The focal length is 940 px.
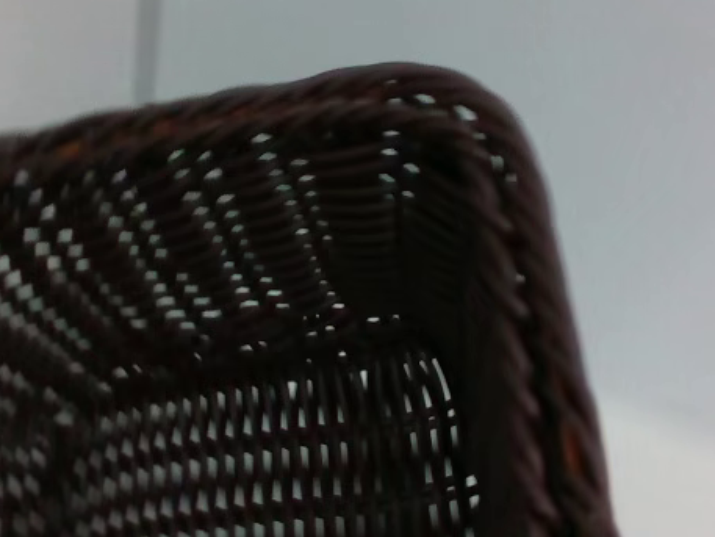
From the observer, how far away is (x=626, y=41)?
36.0 cm

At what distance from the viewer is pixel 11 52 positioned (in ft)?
1.383

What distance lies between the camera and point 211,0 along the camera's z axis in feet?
1.260

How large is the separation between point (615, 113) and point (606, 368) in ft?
0.474

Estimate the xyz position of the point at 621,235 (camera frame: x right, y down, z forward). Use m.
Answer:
(0.114, -0.014, 0.417)

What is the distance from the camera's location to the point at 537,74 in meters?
0.376

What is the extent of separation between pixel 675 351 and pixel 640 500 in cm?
7.1

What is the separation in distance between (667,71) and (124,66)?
22.6cm

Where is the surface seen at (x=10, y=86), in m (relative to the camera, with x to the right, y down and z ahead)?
(-0.161, -0.084, 0.435)

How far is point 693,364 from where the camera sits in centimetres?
45.7

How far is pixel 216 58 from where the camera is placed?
0.402 meters

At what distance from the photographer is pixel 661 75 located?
0.366 m

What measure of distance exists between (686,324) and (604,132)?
11.0 centimetres

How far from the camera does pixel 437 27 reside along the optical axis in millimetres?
371

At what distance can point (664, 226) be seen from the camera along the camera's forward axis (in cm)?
40.9

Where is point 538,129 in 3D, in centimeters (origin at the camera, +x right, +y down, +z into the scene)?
(7.4, -5.7, 39.1)

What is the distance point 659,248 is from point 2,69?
0.304 meters
